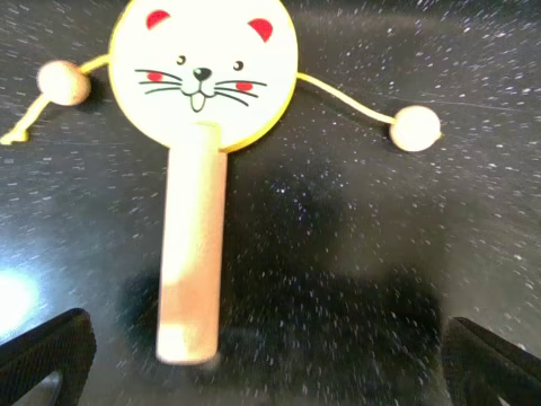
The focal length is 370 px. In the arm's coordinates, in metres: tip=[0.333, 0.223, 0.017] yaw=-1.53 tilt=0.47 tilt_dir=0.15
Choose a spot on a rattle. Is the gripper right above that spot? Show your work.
Rattle: pixel (185, 108)
Spot straight below the gripper: (270, 308)
Offset right in the image ≈ -0.025 m
Offset up in the image ≈ 0.057 m
Image right, in the arm's axes = (cos(yaw), sin(yaw)) = (cos(-1.53), sin(-1.53)) = (0.041, -0.999)
Image up, in the arm's axes = (-sin(yaw), cos(yaw)) = (0.999, 0.041)
Move = offset right · image right + offset up · image up = -0.025 · (0.041, -0.999) + 0.057 · (0.999, 0.041) = (0.056, 0.027) m
Target = tip + move = (0.333, 0.223) + (0.056, 0.027) = (0.389, 0.250) m
Distance to move = √(0.056² + 0.027²) = 0.062 m
Lined up (within 0.02 m)? 0.062 ≥ 0.02, so no
